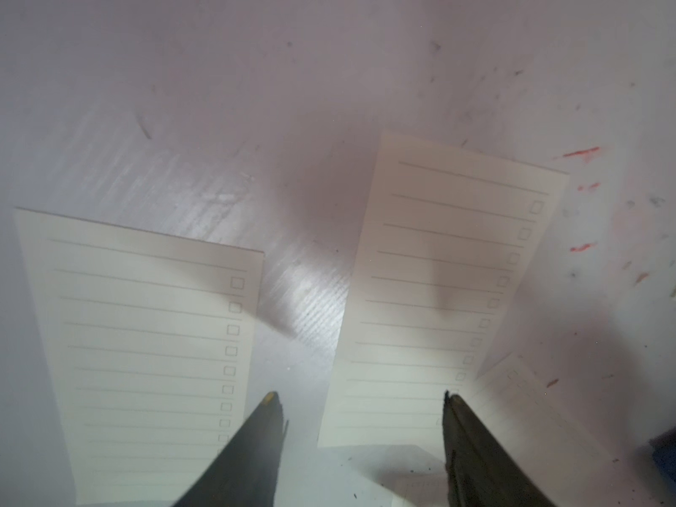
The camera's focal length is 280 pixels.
Prompt: Guess how far the surface at column 246, row 92 is from the lens.
A: 16.4 centimetres
B: 8.0 centimetres
C: 3.9 centimetres
Response: B

Prompt: How far does the surface at column 342, row 382 lie from the point of view of this shot?
A: 12.8 centimetres
B: 25.5 centimetres
C: 50.8 centimetres
Response: A

Prompt: Kindly provide the distance between the surface at column 624, row 353 and the surface at column 539, row 378.
A: 4.6 centimetres
B: 2.6 centimetres
Response: A

Prompt: Quick sanity check: the surface at column 64, row 31 more than 12 centimetres out from the camera?
A: No
B: Yes
Response: A

Prompt: How far is the surface at column 320, row 251 from where the picture was taken?
A: 5.8 centimetres
B: 10.1 centimetres
Response: B

Prompt: Quick one: depth of the surface at column 539, row 378?
A: 37.4 centimetres
B: 13.8 centimetres
C: 22.7 centimetres
D: 8.4 centimetres
Response: B

Prompt: Tell me the distance between the camera and the surface at column 644, row 376.
A: 9.2 centimetres
B: 22.7 centimetres
C: 14.5 centimetres
Response: C

Prompt: The surface at column 624, row 353 is how far from the camera?
A: 137.8 centimetres
B: 13.5 centimetres
C: 63.6 centimetres
D: 29.3 centimetres
Response: B

